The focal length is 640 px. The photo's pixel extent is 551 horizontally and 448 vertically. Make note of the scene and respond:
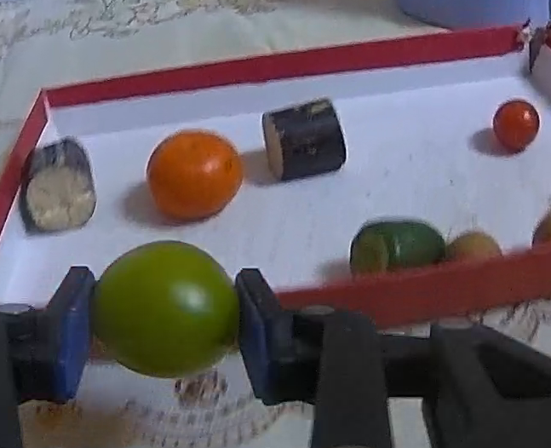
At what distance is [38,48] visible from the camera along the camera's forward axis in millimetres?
496

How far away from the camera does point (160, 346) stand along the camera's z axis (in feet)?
0.43

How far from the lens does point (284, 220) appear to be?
0.30 m

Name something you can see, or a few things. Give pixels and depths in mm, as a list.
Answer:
- small red cherry tomato (516, 124): 314 mm
- green chunk (397, 244): 238 mm
- smooth green tomato (166, 309): 130 mm
- shallow red cardboard tray (482, 290): 228 mm

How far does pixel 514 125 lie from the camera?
0.32 metres

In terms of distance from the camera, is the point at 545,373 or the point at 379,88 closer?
the point at 545,373

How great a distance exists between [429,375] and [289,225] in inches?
7.66

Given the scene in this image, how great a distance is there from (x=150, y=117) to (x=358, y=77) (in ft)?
0.42

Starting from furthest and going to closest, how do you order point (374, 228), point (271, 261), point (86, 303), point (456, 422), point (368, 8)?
point (368, 8), point (271, 261), point (374, 228), point (86, 303), point (456, 422)

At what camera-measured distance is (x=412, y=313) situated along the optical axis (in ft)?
0.76

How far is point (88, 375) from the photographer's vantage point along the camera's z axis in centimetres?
23.0

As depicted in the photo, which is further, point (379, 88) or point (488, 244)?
point (379, 88)

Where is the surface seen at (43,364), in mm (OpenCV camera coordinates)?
(-36, 23, 95)

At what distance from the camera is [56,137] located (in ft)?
1.18

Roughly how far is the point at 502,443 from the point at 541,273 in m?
0.17

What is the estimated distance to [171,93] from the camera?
0.37m

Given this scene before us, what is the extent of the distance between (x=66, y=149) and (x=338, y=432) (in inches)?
10.13

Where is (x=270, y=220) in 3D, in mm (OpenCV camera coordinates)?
(-2, -2, 297)
